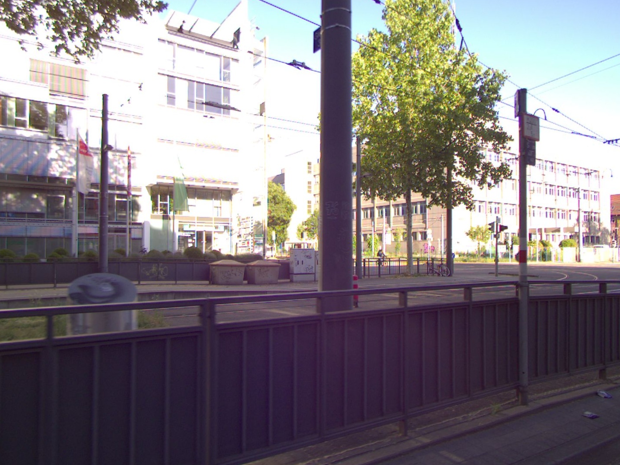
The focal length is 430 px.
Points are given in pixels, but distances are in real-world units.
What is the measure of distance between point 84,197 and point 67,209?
7762 mm

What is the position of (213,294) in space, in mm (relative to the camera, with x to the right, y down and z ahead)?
(-2897, 1790, 12646)

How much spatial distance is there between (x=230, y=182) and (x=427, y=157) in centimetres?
2413

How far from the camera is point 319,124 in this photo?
3.68 m

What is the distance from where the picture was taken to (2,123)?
3146cm

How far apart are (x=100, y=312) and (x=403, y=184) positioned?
54.8 feet

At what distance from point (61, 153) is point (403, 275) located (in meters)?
28.6

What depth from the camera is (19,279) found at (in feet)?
45.1

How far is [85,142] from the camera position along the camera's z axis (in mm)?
34987

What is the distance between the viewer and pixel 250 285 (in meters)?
14.6

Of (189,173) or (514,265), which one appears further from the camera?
(189,173)

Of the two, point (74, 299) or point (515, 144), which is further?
point (74, 299)

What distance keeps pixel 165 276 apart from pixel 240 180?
26.4 metres

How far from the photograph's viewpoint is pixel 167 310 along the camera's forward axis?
9.83m

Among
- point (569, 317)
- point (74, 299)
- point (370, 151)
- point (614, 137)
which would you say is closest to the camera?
point (569, 317)

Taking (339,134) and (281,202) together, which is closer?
(339,134)

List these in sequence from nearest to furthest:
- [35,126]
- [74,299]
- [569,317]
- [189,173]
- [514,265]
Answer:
1. [514,265]
2. [569,317]
3. [74,299]
4. [35,126]
5. [189,173]

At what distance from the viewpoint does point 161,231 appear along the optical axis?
132 ft

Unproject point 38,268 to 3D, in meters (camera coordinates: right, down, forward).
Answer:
(-9.28, 1.17, 14.08)

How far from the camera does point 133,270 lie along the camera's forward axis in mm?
15849

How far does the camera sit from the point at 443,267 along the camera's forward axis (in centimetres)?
2523

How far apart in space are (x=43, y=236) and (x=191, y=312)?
103 feet

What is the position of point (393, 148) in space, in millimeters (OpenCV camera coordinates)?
(3954, -3847, 20985)
